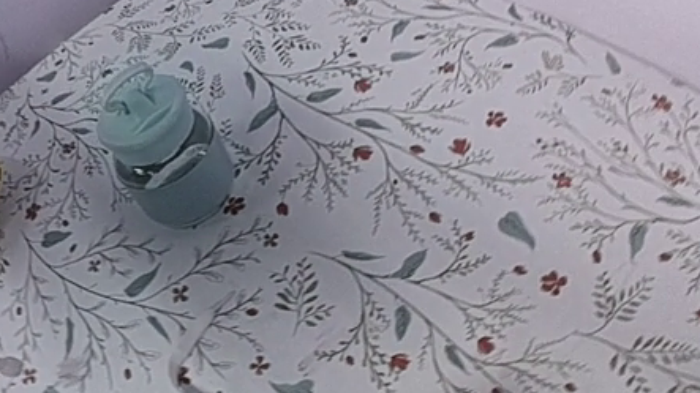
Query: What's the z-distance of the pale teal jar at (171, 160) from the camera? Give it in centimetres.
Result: 35.2 cm
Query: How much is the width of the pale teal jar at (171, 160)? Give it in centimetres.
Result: 7.6 cm
